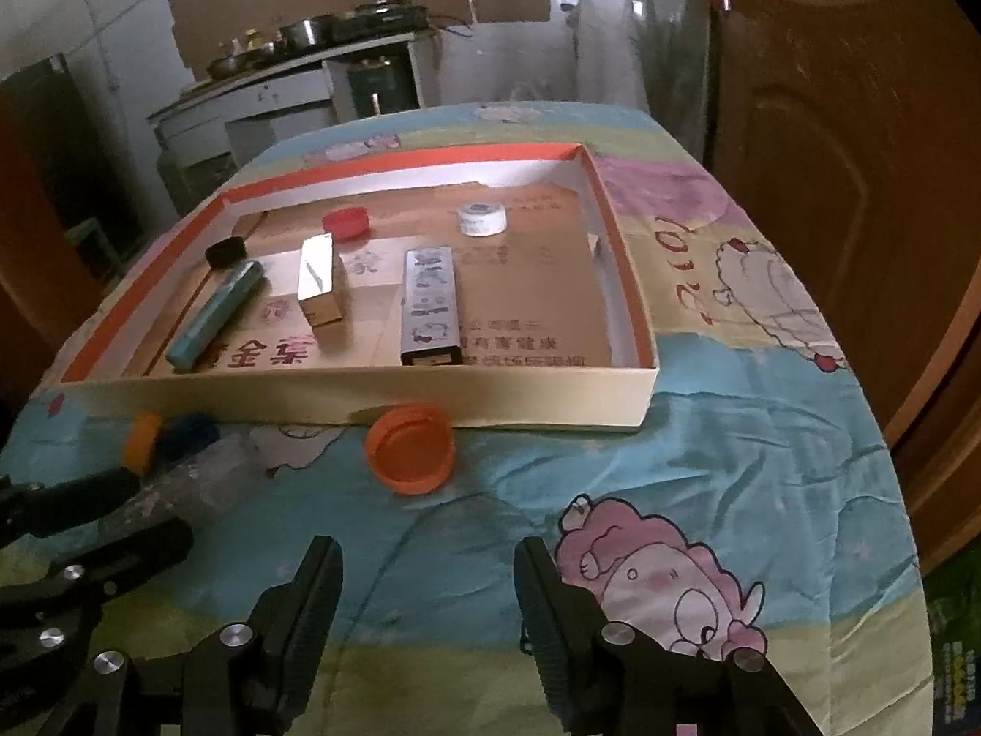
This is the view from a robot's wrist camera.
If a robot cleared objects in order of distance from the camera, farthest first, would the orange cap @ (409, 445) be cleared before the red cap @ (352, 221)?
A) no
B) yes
A
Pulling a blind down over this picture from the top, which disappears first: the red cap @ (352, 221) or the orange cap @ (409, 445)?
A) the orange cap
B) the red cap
B
